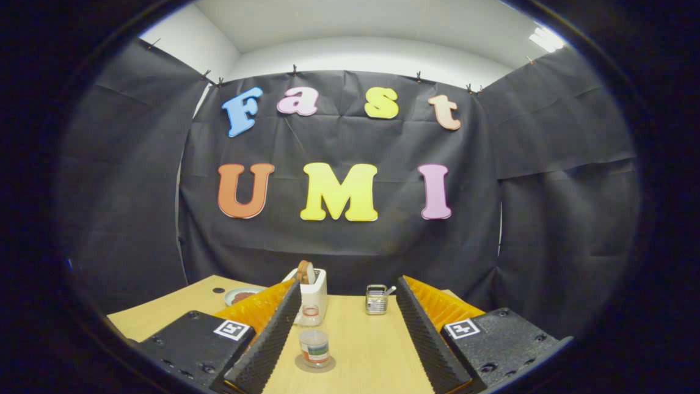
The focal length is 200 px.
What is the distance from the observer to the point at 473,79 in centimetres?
112.0

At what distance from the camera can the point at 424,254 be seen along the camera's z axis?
2.839ft

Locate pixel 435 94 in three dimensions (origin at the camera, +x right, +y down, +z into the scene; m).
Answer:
(0.553, -0.763, 1.052)

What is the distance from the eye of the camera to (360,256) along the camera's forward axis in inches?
33.76

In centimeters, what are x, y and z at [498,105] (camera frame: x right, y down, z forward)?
(94.5, -68.3, 88.1)

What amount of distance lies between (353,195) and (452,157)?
0.58m

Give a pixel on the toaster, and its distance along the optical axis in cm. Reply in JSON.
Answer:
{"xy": [313, 291], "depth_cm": 50.9}

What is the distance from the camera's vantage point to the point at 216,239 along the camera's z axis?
88.1 cm

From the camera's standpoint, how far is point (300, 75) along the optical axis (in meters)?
1.08

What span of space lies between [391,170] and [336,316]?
0.77 metres

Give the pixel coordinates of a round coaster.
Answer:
[315, 368]

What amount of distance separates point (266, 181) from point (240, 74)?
117.5 centimetres

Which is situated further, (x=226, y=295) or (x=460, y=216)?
(x=460, y=216)

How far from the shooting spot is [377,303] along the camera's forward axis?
59.8cm

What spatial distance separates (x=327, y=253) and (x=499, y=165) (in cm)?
110.2

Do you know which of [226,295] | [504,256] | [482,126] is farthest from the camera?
[482,126]

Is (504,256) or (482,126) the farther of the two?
(482,126)

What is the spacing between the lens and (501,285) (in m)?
0.76

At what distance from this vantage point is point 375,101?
1039 mm
